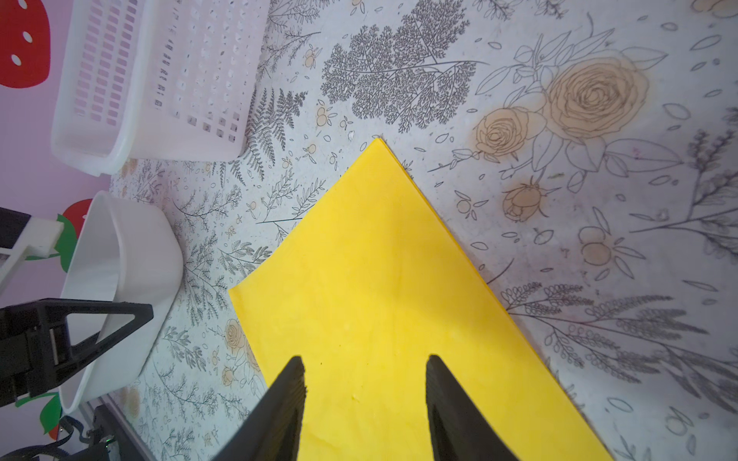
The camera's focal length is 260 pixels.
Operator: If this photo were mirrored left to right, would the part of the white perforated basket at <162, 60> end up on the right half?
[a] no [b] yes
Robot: [b]
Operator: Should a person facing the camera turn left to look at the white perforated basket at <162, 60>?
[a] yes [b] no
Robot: [b]
